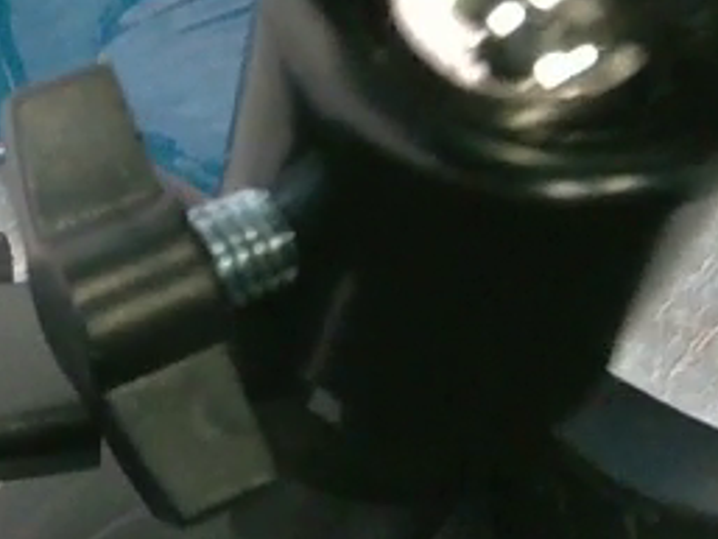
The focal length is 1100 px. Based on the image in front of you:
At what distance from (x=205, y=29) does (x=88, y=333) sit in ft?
0.662

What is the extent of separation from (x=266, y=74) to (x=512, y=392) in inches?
1.04

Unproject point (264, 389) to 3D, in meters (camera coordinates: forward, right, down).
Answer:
(0.081, -0.007, 0.008)

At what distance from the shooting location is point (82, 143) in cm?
7.4

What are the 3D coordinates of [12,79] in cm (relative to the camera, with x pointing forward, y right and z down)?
(22.5, -7.4, -4.0)

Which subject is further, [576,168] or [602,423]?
[602,423]

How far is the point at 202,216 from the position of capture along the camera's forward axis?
7.0 centimetres

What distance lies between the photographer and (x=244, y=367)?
8.1 centimetres

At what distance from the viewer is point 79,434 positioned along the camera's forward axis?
0.276ft

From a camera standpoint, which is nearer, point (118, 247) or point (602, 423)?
point (118, 247)

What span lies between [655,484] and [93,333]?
1.43 inches

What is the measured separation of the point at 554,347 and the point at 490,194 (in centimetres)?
1.7

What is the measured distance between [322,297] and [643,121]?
0.075 feet

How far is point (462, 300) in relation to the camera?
6.3cm

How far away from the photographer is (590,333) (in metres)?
0.068

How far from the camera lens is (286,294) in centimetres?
7.2

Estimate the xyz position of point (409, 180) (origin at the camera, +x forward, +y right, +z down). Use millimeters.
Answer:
(56, 2, -5)

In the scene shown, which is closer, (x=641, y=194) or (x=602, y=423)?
(x=641, y=194)

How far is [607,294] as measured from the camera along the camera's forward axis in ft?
0.209

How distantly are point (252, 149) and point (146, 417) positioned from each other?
18mm

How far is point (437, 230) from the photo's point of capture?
2.31 inches
